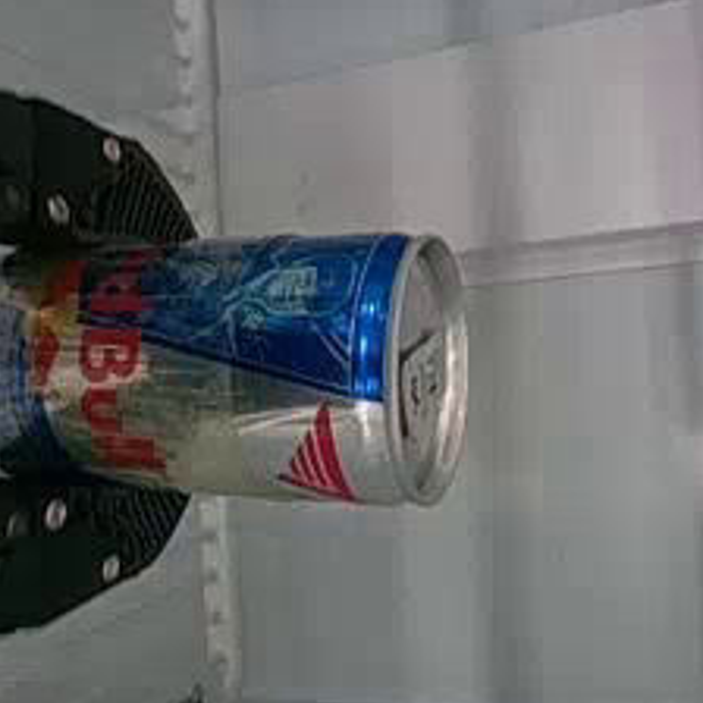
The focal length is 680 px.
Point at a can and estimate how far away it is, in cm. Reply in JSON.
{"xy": [221, 368], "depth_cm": 12.5}
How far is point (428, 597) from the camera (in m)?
0.284
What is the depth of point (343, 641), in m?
0.293
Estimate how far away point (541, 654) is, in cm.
27.0
